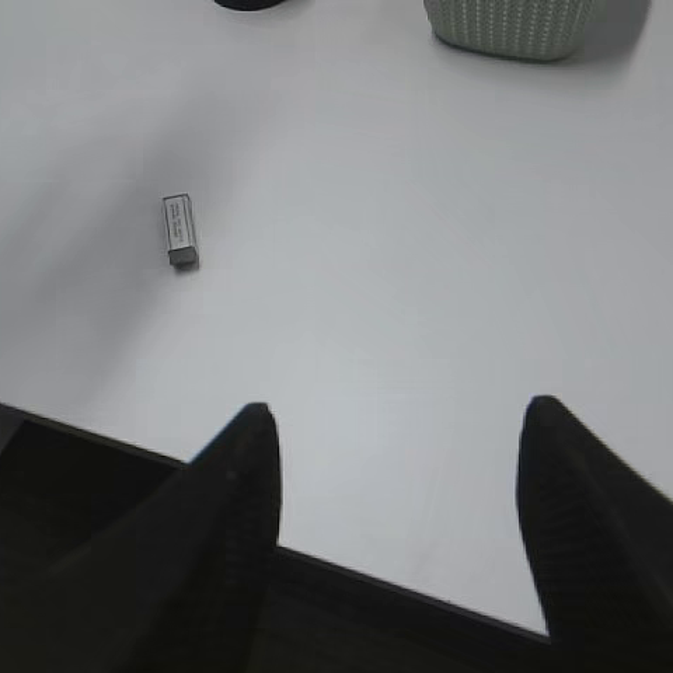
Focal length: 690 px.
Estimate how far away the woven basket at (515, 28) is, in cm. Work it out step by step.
Actual size ≈ 11.2 cm
Edges: (433, 30), (583, 30)
Apparent size = 583 − 433 = 150 px
Distance from the camera = focal length × actual size ÷ apparent size = 690 × 11.2 ÷ 150 = 51.5 cm
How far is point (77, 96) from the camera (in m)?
0.519
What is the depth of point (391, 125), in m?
0.491
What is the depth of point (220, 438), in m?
0.104
